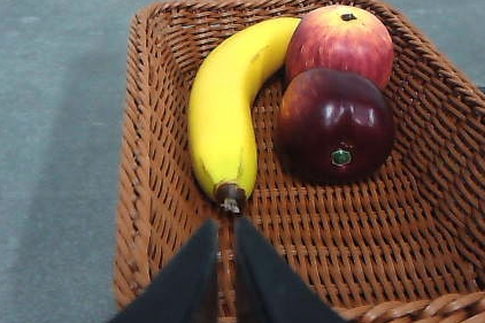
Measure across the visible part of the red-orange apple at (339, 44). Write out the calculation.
Real span ≈ 6.5 cm
Edge pixels: (291, 41), (394, 48)
Span in the image = sqrt((394 - 291)^2 + (48 - 41)^2) = 103 px
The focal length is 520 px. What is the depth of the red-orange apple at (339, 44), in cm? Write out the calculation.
Distance from the camera = focal length * real span / span in the image = 520 * 6.5 / 103 = 32.8 cm
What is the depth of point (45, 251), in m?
0.27
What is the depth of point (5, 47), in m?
0.46
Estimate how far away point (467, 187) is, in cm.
26.8
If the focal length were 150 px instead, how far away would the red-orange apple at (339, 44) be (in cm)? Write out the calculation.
Distance from the camera = focal length * real span / span in the image = 150 * 6.5 / 103 = 9.5 cm
